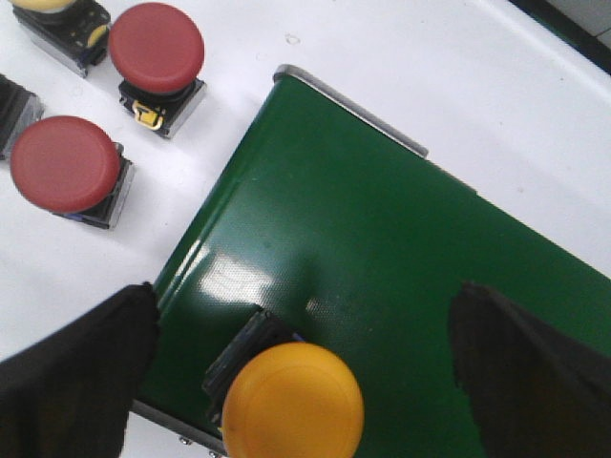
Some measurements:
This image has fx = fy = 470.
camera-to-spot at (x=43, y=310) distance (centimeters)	23.9
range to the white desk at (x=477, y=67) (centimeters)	32.2
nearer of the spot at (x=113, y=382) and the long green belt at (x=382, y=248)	spot at (x=113, y=382)
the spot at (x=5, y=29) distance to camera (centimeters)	25.0
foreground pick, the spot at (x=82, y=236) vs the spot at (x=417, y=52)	spot at (x=82, y=236)
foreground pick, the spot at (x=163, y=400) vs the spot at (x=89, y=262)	spot at (x=163, y=400)
